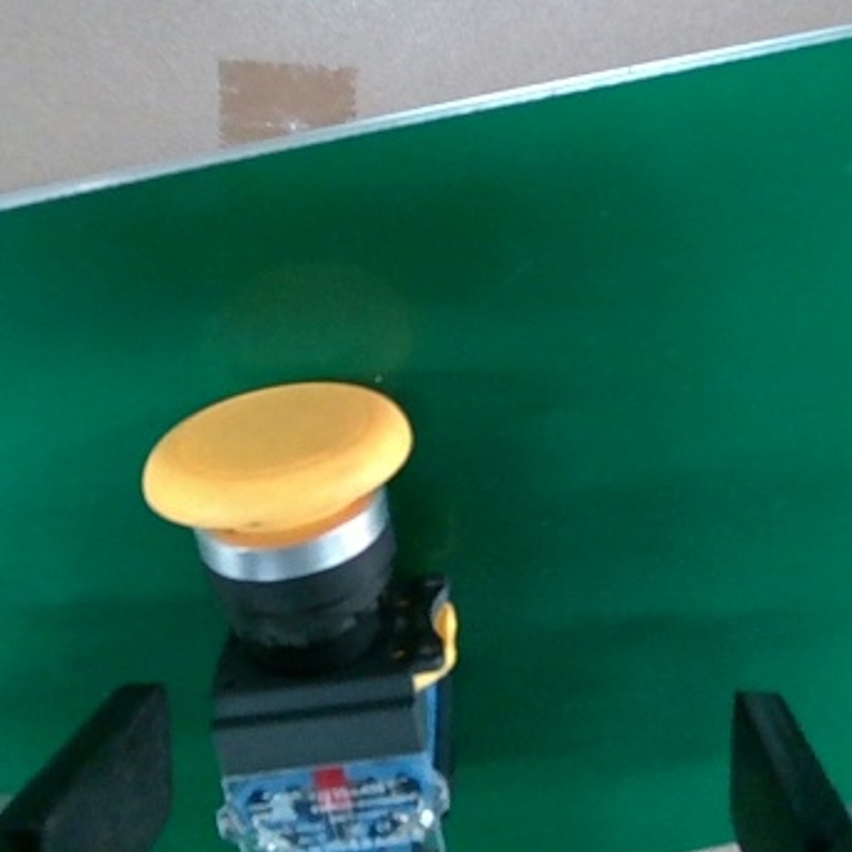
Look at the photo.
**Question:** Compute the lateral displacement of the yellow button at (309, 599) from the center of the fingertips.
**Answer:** 0.021m left

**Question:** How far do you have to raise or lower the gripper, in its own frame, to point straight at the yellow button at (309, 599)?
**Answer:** 0.028m up

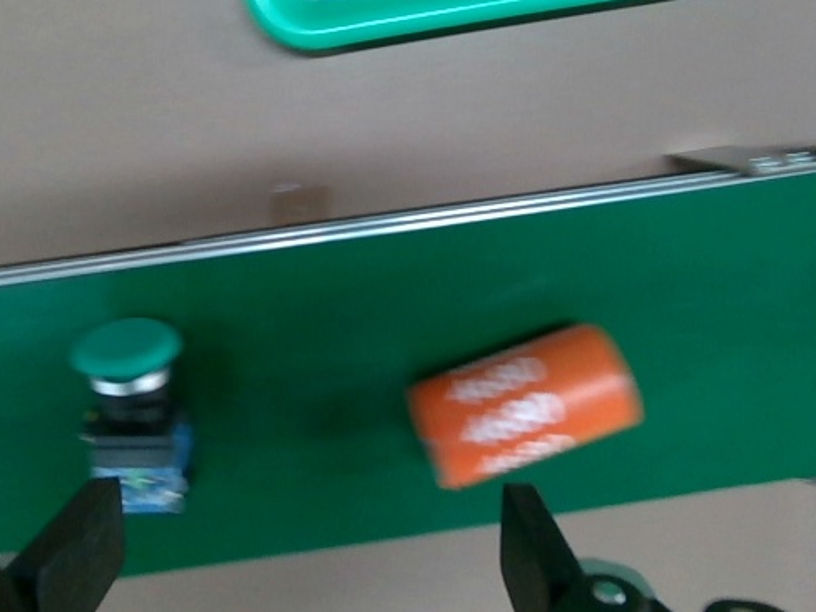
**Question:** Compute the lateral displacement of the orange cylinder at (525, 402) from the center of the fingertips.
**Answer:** 0.079m right

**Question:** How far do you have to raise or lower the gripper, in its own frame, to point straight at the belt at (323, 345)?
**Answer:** 0.012m up

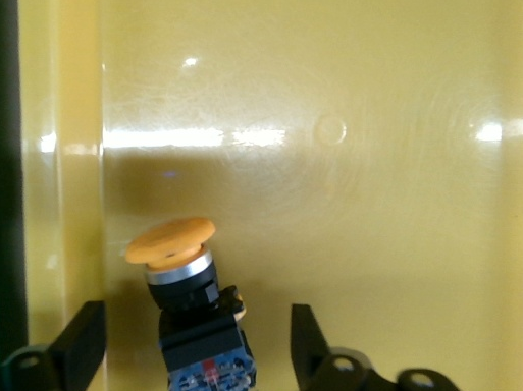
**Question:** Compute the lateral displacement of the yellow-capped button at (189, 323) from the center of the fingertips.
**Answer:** 0.005m left

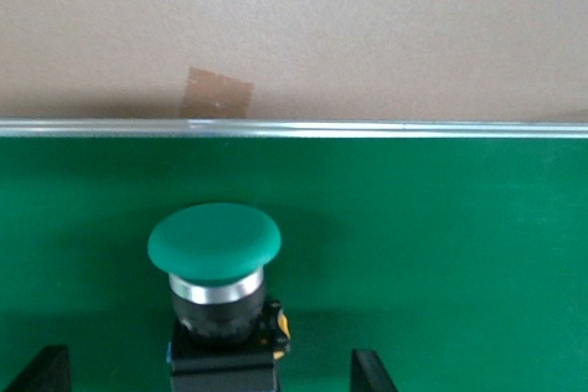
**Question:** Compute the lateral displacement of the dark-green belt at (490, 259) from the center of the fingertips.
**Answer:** 0.097m right

